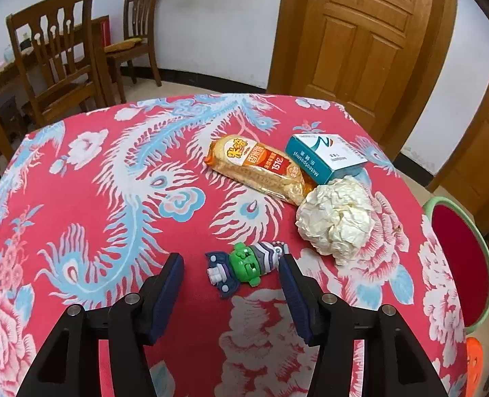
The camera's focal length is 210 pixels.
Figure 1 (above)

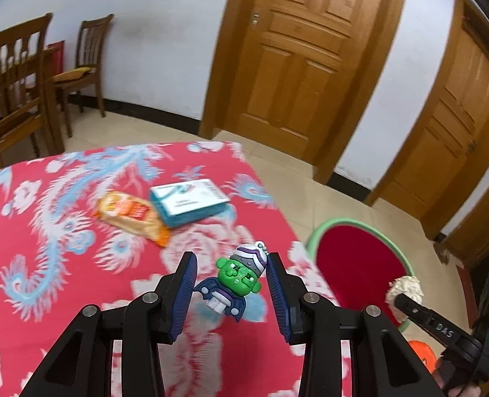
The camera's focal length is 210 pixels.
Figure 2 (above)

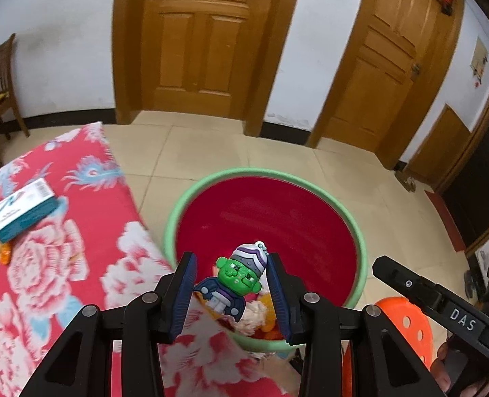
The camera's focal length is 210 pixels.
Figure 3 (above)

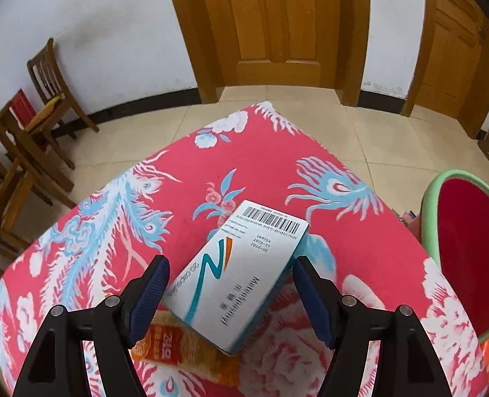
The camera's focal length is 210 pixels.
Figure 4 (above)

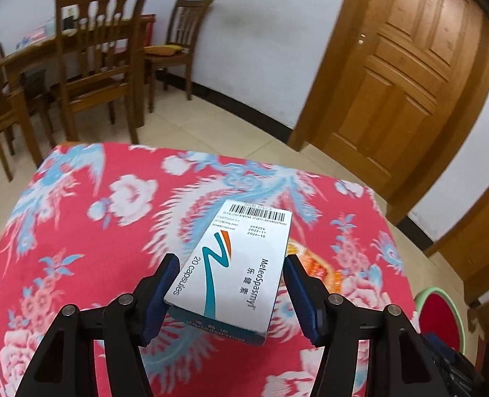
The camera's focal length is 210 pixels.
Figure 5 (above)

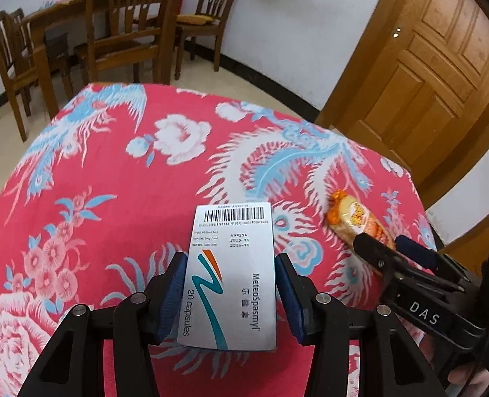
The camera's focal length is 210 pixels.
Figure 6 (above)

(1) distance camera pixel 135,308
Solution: 2.5 inches
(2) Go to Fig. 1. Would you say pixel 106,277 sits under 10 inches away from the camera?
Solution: yes
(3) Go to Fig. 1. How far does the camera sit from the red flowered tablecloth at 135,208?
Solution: 6.1 inches
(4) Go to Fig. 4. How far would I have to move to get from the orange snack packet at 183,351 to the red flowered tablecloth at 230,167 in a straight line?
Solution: 6.1 inches
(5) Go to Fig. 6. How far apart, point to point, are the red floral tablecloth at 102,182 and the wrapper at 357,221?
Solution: 8.7 inches
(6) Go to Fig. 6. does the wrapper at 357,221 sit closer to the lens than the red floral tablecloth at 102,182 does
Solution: no
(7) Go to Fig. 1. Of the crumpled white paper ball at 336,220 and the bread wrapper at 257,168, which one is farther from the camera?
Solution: the bread wrapper
